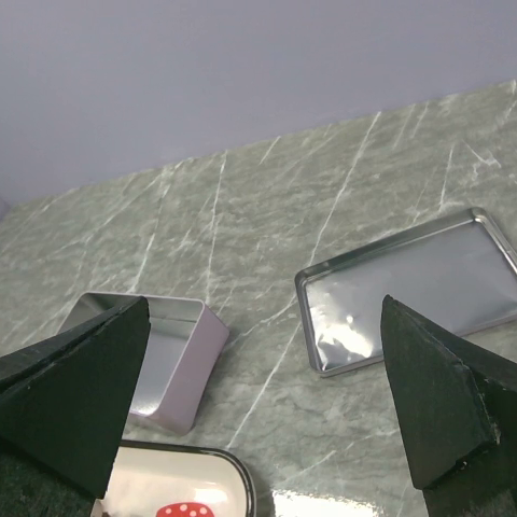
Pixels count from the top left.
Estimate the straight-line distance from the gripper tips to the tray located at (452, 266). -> 28 centimeters.
